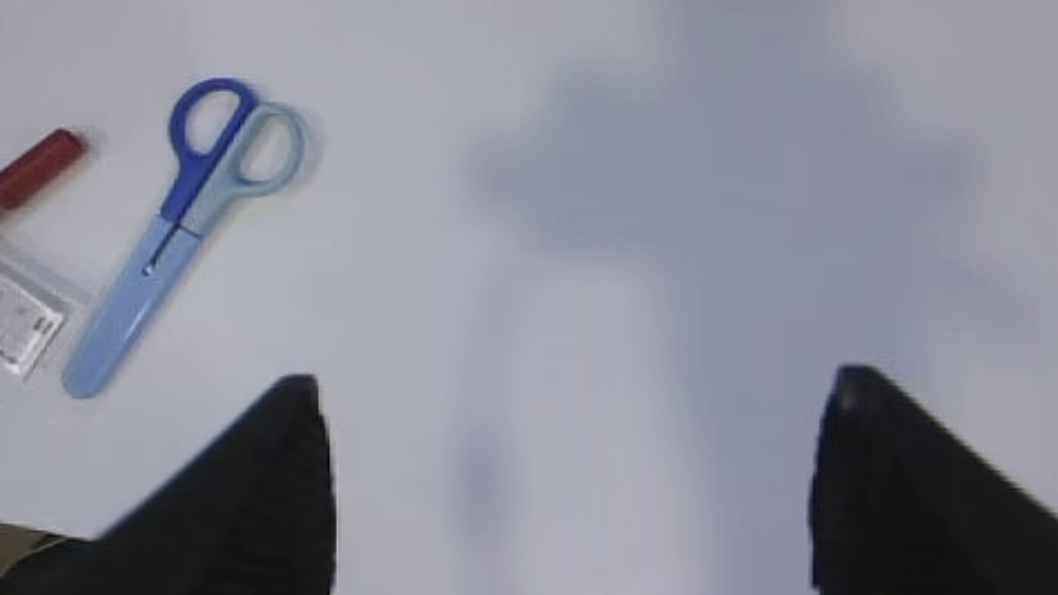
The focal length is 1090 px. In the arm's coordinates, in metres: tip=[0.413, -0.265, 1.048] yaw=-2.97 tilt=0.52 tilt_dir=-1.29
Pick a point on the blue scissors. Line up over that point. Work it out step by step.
Blue scissors: pixel (212, 179)
Where the gripper would land: (597, 316)
Error right in the picture ~ -0.139 m
Error up in the picture ~ 0.049 m
Picture right, in the arm's axes = (cos(yaw), sin(yaw)) = (cos(-2.97), sin(-2.97)) = (-0.985, -0.171)
Picture up, in the arm's axes = (-sin(yaw), cos(yaw)) = (0.171, -0.985)
Move = error right * picture right + error up * picture up = -0.139 * (-0.985, -0.171) + 0.049 * (0.171, -0.985) = (0.145, -0.024) m
Goal = tip + move = (0.413, -0.265) + (0.145, -0.024) = (0.558, -0.289) m
Distance to move = sqrt(0.145**2 + (-0.024)**2) = 0.147 m
Lined up already (within 0.02 m)? 0.147 >= 0.02, so no
